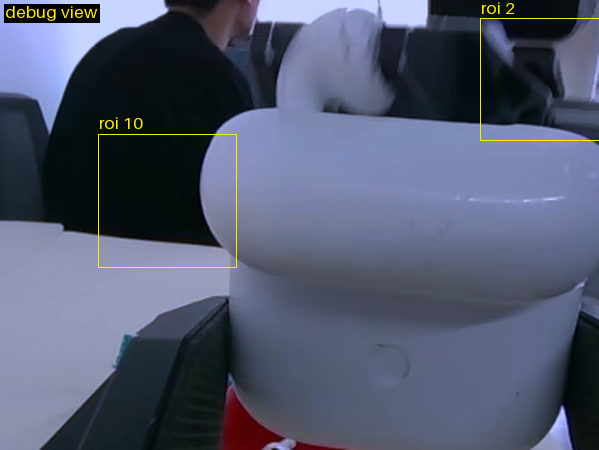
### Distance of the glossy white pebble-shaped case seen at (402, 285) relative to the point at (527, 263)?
0.015 meters.

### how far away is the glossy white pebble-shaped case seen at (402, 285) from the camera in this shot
0.078 meters.

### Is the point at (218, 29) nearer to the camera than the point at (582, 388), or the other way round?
The point at (582, 388).

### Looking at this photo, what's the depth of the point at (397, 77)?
0.098 meters.

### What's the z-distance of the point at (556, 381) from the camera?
0.084 meters.

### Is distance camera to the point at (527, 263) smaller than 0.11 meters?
Yes.

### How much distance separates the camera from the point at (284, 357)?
0.090 meters.

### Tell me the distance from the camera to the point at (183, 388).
0.073 meters.

